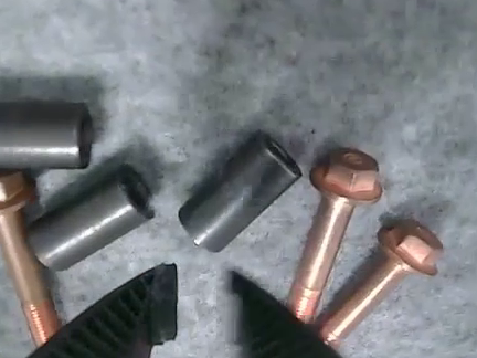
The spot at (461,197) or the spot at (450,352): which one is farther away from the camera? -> spot at (450,352)
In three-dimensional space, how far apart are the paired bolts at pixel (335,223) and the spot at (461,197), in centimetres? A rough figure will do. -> 4
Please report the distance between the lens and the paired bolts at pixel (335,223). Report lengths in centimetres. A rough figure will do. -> 15
